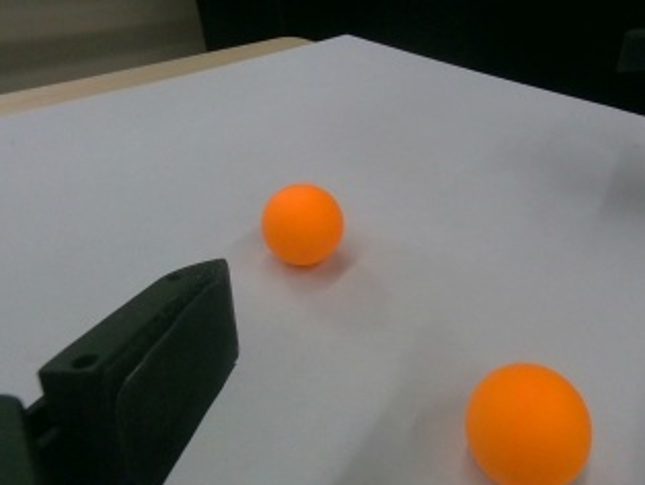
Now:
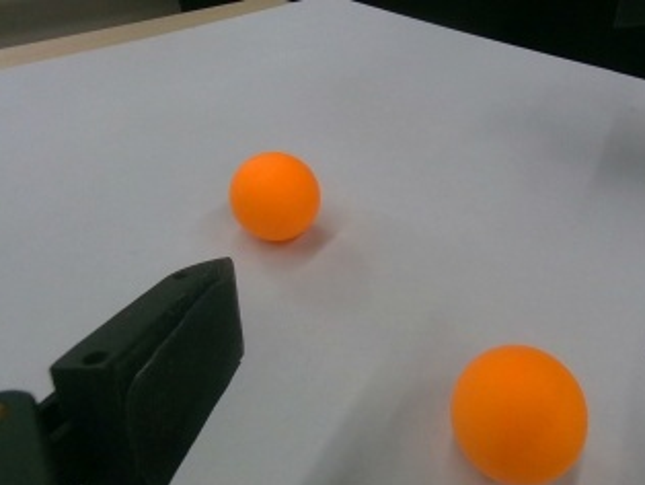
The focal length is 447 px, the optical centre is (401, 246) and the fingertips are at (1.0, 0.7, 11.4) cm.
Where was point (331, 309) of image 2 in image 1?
[352, 328]
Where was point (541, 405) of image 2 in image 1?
[548, 417]
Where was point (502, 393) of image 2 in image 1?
[512, 406]
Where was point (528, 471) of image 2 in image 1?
[537, 480]
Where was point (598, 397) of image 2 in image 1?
[604, 415]
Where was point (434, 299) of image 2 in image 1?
[447, 320]
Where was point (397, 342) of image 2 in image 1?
[412, 359]
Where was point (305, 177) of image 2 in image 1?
[330, 207]
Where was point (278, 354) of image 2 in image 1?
[301, 370]
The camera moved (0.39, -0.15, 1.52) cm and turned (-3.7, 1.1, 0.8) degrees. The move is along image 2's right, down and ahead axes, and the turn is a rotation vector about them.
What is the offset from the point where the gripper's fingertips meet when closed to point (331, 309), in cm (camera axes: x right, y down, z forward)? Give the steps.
In image 1: (352, 328)
Lens distortion: small
With the camera's turn undone = (352, 328) rotated by (3.7, -1.1, -0.8) degrees = (345, 299)
Parallax in x = 345 - 331 = 14 px
Pixels from centre = 345 - 401 = -56 px
Depth = (focal length × move right - pixels from centre × move ahead) / parallax = (447 × 0.39 - (-56) × 1.52) / 14 = (174.33 - (-85.12)) / 14 = 259.45 / 14 = 18.5 cm
Right of the camera = (x - centre x) × depth / focal length = (331 - 401) × 18.5 / 447 = -2.9 cm
Down from the camera = (y - centre y) × depth / focal length = (309 - 246) × 18.5 / 447 = 2.6 cm
From the fingertips = (right, down, depth) - fingertips = (-2.9, 2.6, 18.5) - (1.0, 0.7, 11.4) = (-3.9, 1.9, 7.1) cm
Between the fingers? no
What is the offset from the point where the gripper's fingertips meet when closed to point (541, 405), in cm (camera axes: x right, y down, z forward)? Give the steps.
In image 1: (548, 417)
Lens distortion: small
With the camera's turn undone = (548, 417) rotated by (3.7, -1.1, -0.8) degrees = (538, 382)
Parallax in y = 382 - 405 = -23 px
Pixels from centre = 382 - 246 = 136 px
Depth = (focal length × move down - pixels from centre × move ahead) / parallax = (447 × (-0.15) - 136 × 1.52) / (-23) = (-67.05 - 206.72) / (-23) = -273.77 / (-23) = 11.9 cm
Right of the camera = (x - centre x) × depth / focal length = (541 - 401) × 11.9 / 447 = 3.7 cm
Down from the camera = (y - centre y) × depth / focal length = (405 - 246) × 11.9 / 447 = 4.2 cm
From the fingertips = (right, down, depth) - fingertips = (3.7, 4.2, 11.9) - (1.0, 0.7, 11.4) = (2.7, 3.5, 0.5) cm
Between the fingers? no
